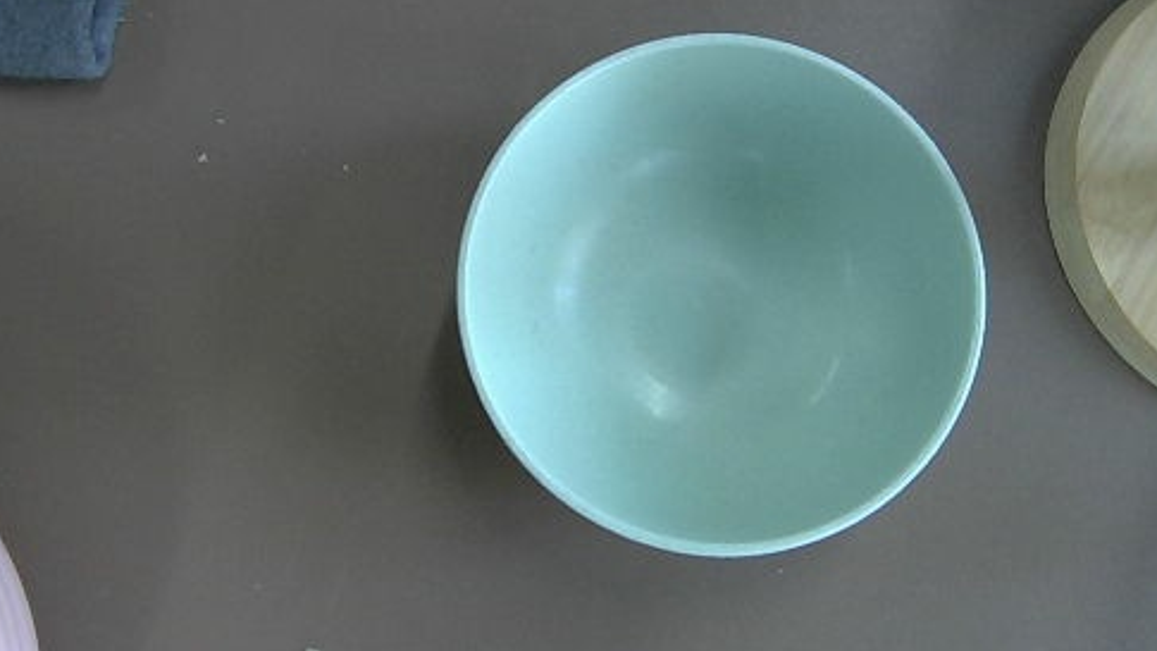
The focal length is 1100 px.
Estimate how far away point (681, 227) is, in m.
0.33
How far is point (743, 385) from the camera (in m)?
0.33
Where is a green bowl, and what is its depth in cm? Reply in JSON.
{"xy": [724, 280], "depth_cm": 33.1}
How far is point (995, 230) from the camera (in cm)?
33.8
